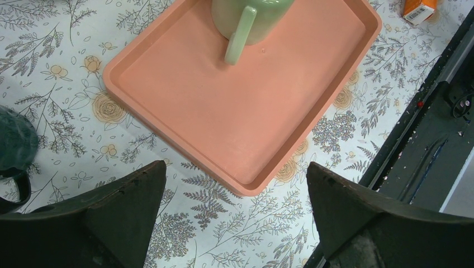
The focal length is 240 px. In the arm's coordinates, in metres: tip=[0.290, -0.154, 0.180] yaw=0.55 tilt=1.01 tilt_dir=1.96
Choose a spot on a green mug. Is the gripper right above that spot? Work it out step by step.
Green mug: pixel (246, 19)
Where the gripper would land: (207, 165)
Offset right in the picture ≈ 0.028 m
Offset up in the picture ≈ 0.148 m
Picture right, in the arm's axes = (cos(yaw), sin(yaw)) = (cos(0.55), sin(0.55)) = (0.853, 0.523)
Picture up, in the arm's axes = (-sin(yaw), cos(yaw)) = (-0.523, 0.853)
Move = offset right × picture right + offset up × picture up = 0.028 × (0.853, 0.523) + 0.148 × (-0.523, 0.853) = (-0.054, 0.141) m
New position = tip + move = (0.290, -0.154) + (-0.054, 0.141) = (0.236, -0.013) m
Length of the move = √((-0.054)² + 0.141²) = 0.151 m
Lined up (within 0.02 m)? 0.151 ≥ 0.02, so no
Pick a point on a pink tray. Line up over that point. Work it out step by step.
Pink tray: pixel (236, 114)
Where the gripper would land: (207, 165)
Offset right in the picture ≈ 0.037 m
Offset up in the picture ≈ 0.066 m
Picture right, in the arm's axes = (cos(yaw), sin(yaw)) = (cos(0.55), sin(0.55)) = (0.853, 0.523)
Picture up, in the arm's axes = (-sin(yaw), cos(yaw)) = (-0.523, 0.853)
Move = offset right × picture right + offset up × picture up = 0.037 × (0.853, 0.523) + 0.066 × (-0.523, 0.853) = (-0.003, 0.076) m
New position = tip + move = (0.290, -0.154) + (-0.003, 0.076) = (0.287, -0.078) m
Length of the move = √((-0.003)² + 0.076²) = 0.076 m
Lined up before moving (within 0.02 m)? 0.076 ≥ 0.02, so no
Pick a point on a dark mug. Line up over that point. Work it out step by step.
Dark mug: pixel (18, 137)
Where the gripper would land: (207, 165)
Offset right in the picture ≈ -0.187 m
Offset up in the picture ≈ 0.026 m
Picture right, in the arm's axes = (cos(yaw), sin(yaw)) = (cos(0.55), sin(0.55)) = (0.853, 0.523)
Picture up, in the arm's axes = (-sin(yaw), cos(yaw)) = (-0.523, 0.853)
Move = offset right × picture right + offset up × picture up = -0.187 × (0.853, 0.523) + 0.026 × (-0.523, 0.853) = (-0.173, -0.076) m
New position = tip + move = (0.290, -0.154) + (-0.173, -0.076) = (0.117, -0.230) m
Length of the move = √((-0.173)² + (-0.076)²) = 0.189 m
Lined up before moving (within 0.02 m)? 0.189 ≥ 0.02, so no
